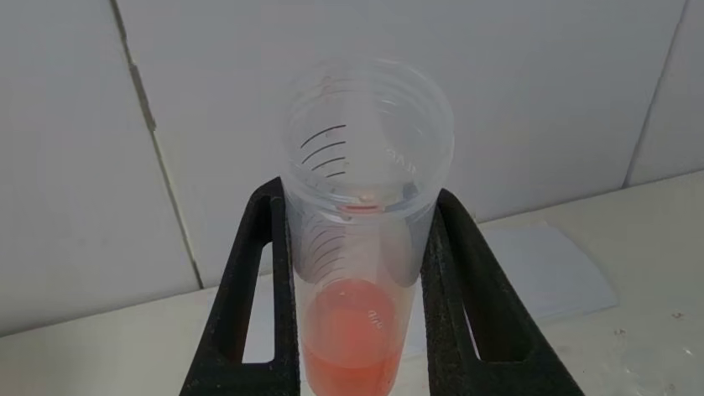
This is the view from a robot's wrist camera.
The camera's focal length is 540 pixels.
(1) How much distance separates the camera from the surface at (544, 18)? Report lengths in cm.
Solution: approximately 39.7 cm
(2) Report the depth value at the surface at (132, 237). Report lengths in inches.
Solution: approximately 15.8 in
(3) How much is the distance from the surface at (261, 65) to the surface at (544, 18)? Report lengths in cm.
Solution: approximately 20.4 cm
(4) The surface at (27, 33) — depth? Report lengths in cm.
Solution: approximately 29.7 cm
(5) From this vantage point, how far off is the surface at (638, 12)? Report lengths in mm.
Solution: approximately 418 mm
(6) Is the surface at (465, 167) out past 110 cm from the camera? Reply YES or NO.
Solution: NO
